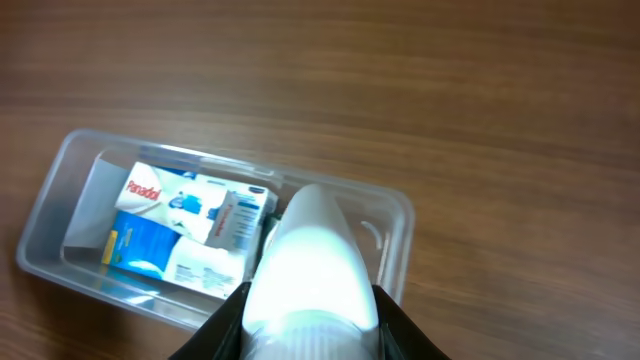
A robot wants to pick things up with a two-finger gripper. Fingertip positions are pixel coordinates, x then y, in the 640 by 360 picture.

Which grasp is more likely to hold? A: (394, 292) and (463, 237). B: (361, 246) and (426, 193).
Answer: B

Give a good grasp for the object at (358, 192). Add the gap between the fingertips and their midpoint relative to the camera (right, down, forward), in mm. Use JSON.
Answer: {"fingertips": [[363, 222], [396, 186]], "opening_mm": 39, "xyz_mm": [50, 20, 256]}

